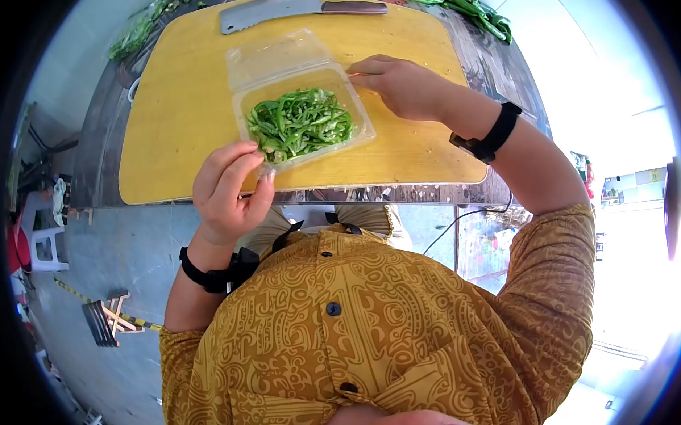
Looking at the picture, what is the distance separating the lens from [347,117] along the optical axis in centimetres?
24.4

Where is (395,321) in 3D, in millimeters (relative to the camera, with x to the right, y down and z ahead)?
(45, 90, 162)

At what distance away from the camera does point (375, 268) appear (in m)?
0.205

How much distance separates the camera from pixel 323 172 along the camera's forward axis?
0.868ft

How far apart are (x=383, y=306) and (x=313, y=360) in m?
0.076

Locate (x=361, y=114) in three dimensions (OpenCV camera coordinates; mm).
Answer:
(23, -108, 227)

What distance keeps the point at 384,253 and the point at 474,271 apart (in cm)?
132.0

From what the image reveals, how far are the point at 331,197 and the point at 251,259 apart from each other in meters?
0.141

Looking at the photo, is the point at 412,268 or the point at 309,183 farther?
the point at 309,183

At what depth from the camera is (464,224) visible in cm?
115.8

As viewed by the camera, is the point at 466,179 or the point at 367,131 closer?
the point at 367,131

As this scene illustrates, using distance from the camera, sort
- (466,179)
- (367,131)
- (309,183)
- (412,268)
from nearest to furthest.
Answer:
1. (412,268)
2. (367,131)
3. (309,183)
4. (466,179)

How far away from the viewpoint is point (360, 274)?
0.203 meters

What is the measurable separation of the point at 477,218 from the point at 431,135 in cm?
115.0

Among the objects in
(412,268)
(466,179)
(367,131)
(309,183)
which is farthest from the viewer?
(466,179)

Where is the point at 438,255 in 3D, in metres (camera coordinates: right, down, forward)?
(0.530, 0.235, 1.108)

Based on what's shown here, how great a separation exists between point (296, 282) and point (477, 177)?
307 mm

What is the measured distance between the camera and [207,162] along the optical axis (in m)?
0.177

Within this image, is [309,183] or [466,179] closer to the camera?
[309,183]

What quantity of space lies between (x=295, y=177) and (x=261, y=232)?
0.995ft

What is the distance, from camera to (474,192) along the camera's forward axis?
0.317 meters

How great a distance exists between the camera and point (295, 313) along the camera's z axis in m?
0.180

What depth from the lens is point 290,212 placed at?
3.248ft
